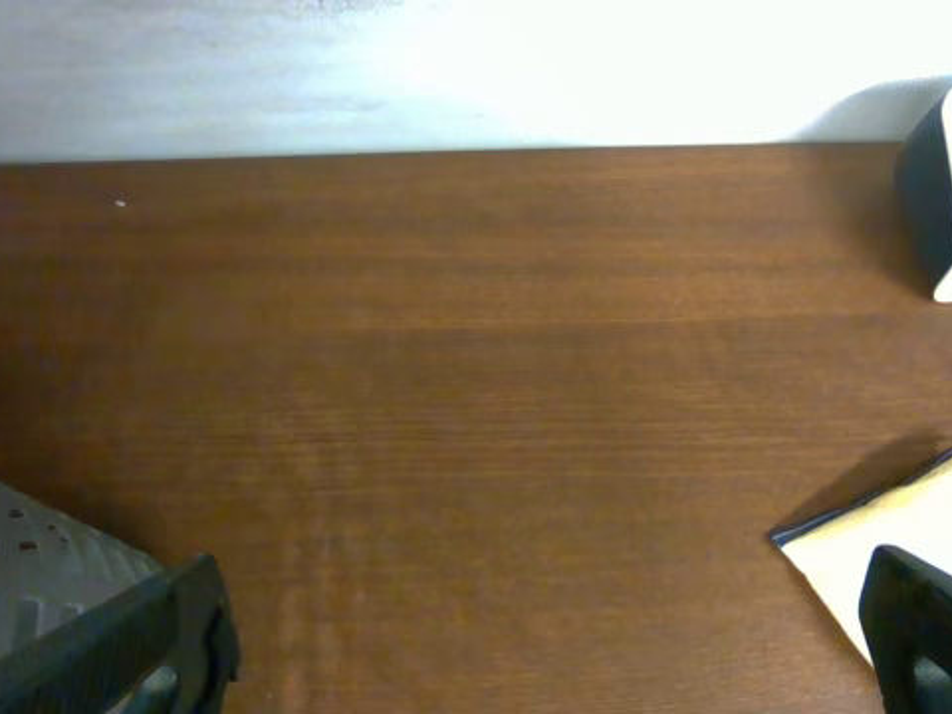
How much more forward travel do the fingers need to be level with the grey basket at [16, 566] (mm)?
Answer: The forward offset of the grey basket from the gripper's fingertips along the gripper's axis is 93 mm.
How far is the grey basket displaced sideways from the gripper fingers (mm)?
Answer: Taken left-right from the claw, the grey basket is located 182 mm to the left.
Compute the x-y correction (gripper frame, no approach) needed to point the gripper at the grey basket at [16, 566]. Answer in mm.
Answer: The in-plane displacement from the gripper axis to the grey basket at [16, 566] amounts to 182 mm to the left and 87 mm down.
